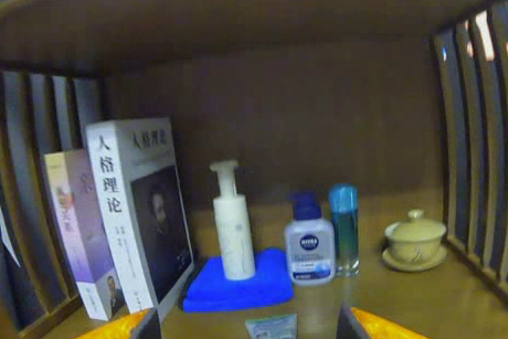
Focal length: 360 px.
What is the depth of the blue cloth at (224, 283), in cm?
44.8
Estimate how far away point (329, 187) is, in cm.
53.0
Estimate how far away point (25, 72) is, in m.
0.37
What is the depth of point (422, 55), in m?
0.48
